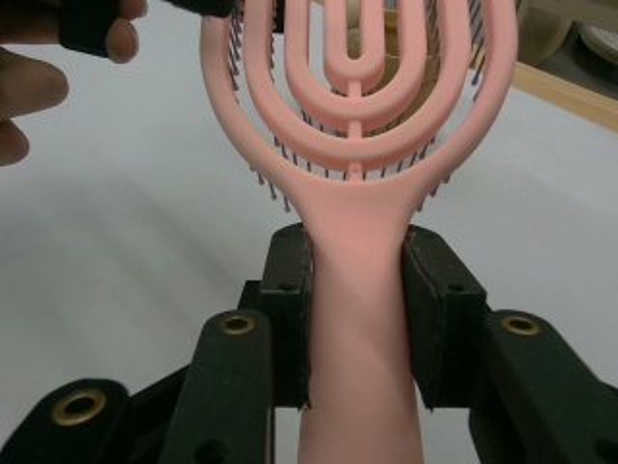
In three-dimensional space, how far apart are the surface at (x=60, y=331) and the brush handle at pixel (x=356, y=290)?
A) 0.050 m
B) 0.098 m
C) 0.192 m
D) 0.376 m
C)
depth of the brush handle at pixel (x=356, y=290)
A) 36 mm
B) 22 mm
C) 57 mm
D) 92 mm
D)
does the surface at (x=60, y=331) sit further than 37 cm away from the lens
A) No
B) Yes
A)
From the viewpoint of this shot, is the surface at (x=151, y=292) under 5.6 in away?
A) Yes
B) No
B)
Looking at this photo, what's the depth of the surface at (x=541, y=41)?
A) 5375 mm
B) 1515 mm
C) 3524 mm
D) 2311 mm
B)
